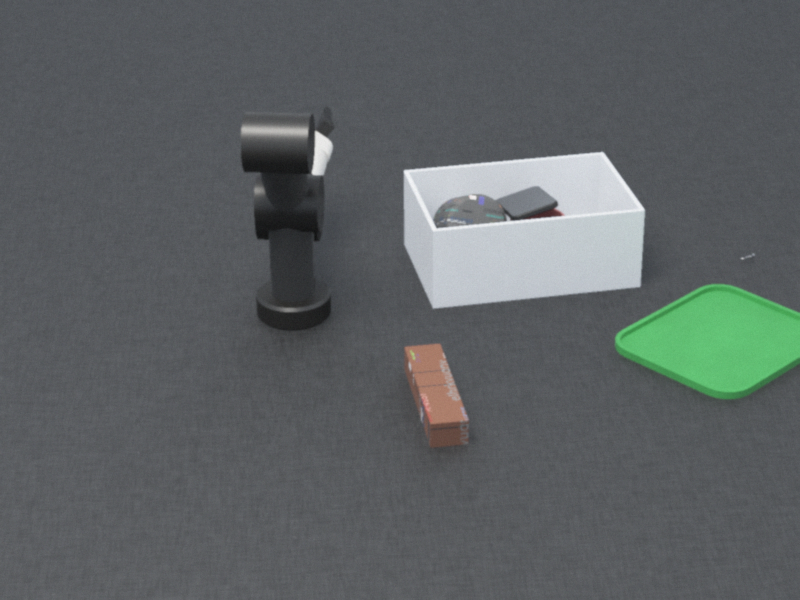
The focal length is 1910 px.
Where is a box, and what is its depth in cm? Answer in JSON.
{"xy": [436, 396], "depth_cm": 237.9}
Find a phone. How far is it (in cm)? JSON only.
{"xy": [527, 203], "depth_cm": 269.3}
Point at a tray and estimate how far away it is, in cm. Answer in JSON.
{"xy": [716, 341], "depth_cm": 255.8}
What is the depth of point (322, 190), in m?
2.567
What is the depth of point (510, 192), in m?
2.812
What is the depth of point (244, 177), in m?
3.036
